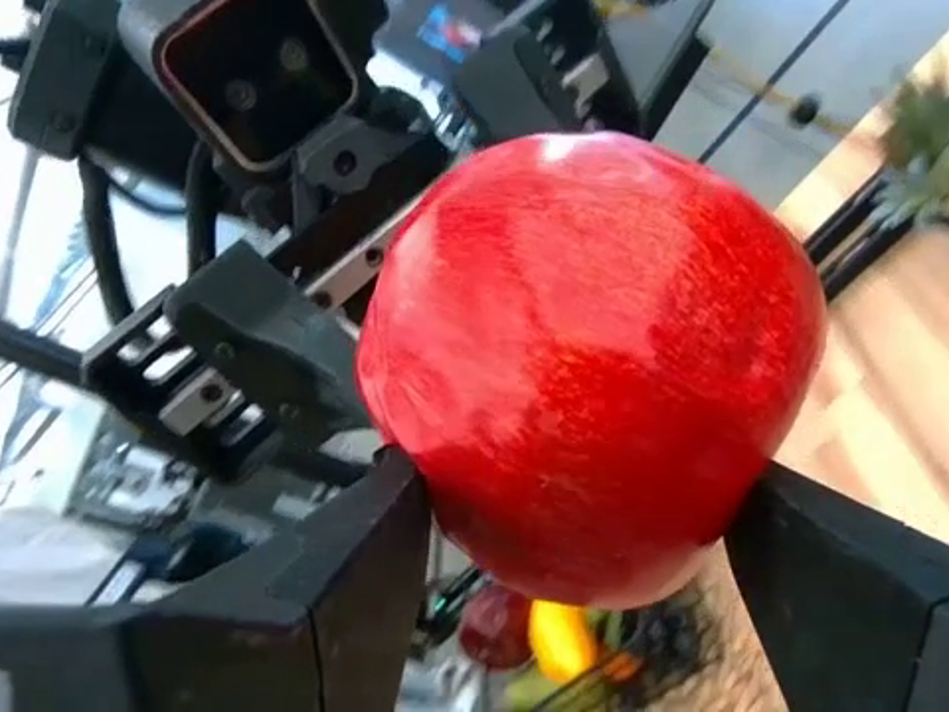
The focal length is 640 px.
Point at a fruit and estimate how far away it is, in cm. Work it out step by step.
Pixel: (562, 641)
Opposite edges: (530, 642), (596, 642)
Apparent size = 596 - 530 = 66 px
Real size ≈ 5.9 cm
Distance from the camera = focal length × real size / apparent size = 640 × 5.9 / 66 = 57.2 cm
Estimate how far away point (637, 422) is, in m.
0.085
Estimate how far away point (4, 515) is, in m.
2.060
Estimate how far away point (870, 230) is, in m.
0.626
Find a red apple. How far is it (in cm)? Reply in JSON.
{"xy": [594, 335], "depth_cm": 8.5}
